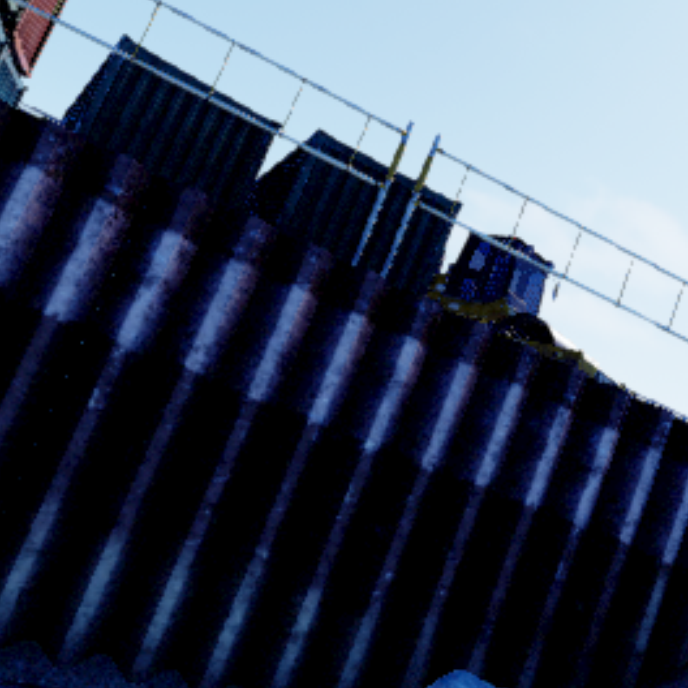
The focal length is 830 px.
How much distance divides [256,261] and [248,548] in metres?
2.12

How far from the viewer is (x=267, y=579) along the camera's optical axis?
20.9ft

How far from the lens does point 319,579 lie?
6408mm

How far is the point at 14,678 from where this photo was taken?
5.70 metres

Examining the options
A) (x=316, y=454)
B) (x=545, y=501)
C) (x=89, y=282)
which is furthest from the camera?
(x=545, y=501)

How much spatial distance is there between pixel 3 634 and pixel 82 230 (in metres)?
2.75

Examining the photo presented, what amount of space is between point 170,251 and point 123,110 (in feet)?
20.4

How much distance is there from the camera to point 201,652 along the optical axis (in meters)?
6.23

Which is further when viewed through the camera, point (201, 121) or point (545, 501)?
point (201, 121)

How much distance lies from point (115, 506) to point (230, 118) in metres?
7.48

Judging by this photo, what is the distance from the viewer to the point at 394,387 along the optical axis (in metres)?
6.55

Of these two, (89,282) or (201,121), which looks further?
(201,121)

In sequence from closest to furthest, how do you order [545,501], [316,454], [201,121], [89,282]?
[89,282], [316,454], [545,501], [201,121]

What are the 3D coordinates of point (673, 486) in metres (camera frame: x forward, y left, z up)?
(7.41, -3.00, -1.27)

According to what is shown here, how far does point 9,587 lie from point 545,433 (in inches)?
165

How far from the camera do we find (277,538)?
20.8ft

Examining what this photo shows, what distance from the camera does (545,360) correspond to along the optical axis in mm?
7098

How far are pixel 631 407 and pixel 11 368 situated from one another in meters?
5.08

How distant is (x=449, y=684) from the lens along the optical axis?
5774 millimetres

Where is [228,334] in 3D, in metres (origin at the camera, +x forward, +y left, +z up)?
(6.28, 0.84, 0.09)

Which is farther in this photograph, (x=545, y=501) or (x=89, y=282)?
(x=545, y=501)

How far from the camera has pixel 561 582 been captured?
7011 mm

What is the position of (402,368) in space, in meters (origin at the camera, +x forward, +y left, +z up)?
(6.57, -0.48, -0.18)
